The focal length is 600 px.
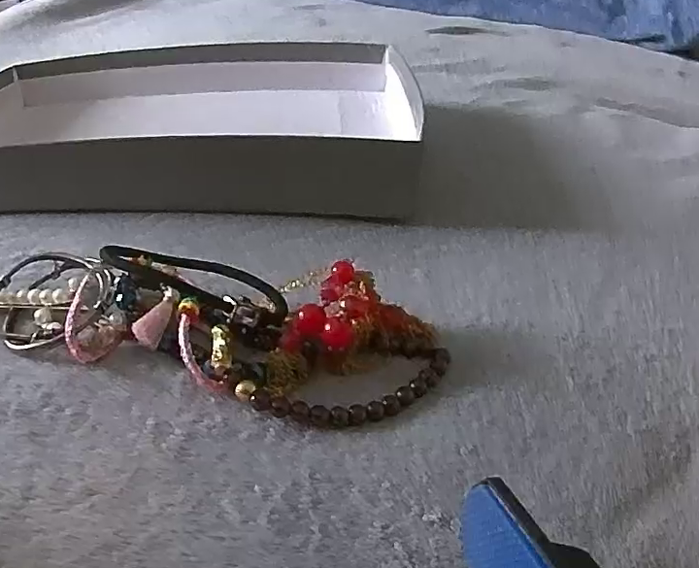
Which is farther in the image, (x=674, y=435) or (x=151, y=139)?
(x=151, y=139)

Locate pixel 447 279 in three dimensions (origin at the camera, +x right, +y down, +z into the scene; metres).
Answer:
(0.038, -0.002, 0.228)

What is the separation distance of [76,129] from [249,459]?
0.983ft

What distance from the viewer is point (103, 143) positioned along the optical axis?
238 millimetres

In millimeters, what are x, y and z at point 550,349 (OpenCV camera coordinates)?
(70, 21, 196)

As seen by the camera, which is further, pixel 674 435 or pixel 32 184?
pixel 32 184

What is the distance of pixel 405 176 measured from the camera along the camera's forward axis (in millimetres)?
250

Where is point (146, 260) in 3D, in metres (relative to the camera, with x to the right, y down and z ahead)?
(-0.068, -0.008, 0.193)

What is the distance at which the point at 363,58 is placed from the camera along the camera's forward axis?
1.312 feet

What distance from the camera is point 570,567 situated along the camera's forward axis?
81 mm

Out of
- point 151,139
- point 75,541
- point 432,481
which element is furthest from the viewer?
point 151,139

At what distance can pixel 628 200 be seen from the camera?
30.2cm

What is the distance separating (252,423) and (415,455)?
0.045 metres

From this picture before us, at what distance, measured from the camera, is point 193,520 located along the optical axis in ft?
0.432

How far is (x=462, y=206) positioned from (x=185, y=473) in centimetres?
18.7

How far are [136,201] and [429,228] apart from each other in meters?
0.131

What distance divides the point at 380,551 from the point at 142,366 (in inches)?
3.68

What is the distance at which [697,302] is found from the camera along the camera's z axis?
0.225 m

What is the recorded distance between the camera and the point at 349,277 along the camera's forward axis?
0.188 metres

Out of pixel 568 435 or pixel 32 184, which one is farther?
pixel 32 184

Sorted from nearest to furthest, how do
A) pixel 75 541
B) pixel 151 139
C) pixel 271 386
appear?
pixel 75 541
pixel 271 386
pixel 151 139

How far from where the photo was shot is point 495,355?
192 millimetres

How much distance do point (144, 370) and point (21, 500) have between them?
2.28 inches
